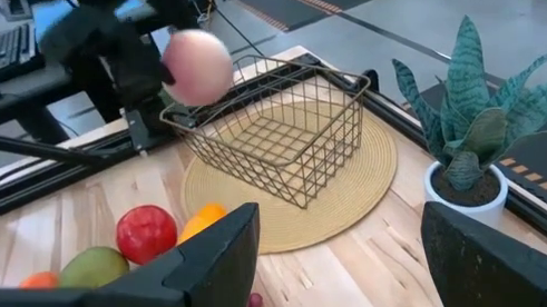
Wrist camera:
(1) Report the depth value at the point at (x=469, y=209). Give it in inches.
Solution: About 15.2 in
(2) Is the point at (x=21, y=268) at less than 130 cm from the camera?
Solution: Yes
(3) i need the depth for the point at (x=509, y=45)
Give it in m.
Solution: About 2.434 m
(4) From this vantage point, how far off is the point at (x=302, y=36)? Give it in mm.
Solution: About 3279 mm
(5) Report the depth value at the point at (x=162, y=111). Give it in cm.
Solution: About 76.2 cm
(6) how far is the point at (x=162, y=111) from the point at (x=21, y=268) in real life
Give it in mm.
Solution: About 356 mm
